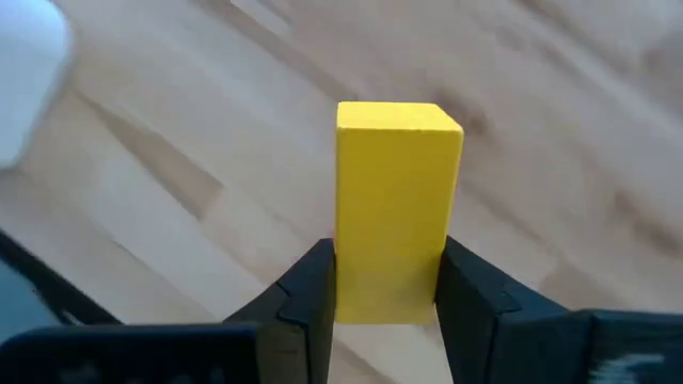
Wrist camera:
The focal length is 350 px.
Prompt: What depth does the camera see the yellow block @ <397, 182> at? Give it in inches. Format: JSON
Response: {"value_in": 3.2}

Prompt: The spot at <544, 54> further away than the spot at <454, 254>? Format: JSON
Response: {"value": true}

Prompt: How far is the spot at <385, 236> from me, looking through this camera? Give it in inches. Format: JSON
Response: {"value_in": 3.5}

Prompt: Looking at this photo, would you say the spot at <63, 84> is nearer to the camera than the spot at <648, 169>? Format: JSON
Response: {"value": false}

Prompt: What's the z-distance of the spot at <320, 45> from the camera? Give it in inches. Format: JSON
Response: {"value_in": 7.7}

